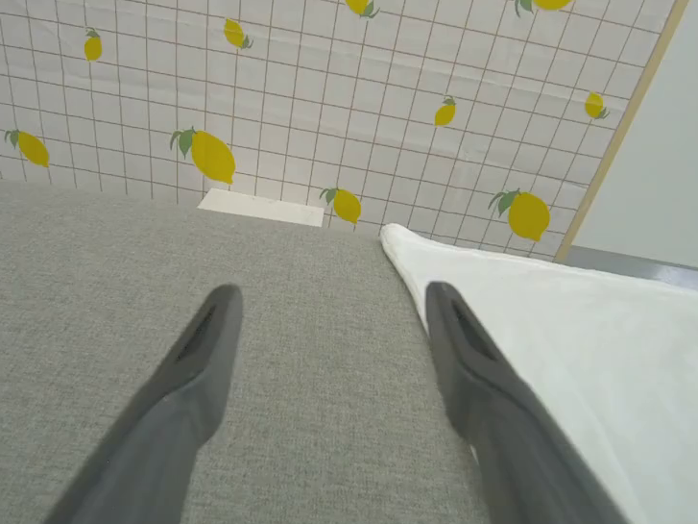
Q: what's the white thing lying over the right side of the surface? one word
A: Cloth
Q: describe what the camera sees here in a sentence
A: Two blurry dark gripper fingers reach over a grey fabric-like surface with a white cloth on the right, in front of a white gridded backdrop printed with yellow lemons.
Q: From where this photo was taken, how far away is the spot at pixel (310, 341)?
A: 25.0 cm.
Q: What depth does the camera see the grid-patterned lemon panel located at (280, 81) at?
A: 77.7 cm.
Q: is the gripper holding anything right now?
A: No, there's nothing between the gripper fingers.
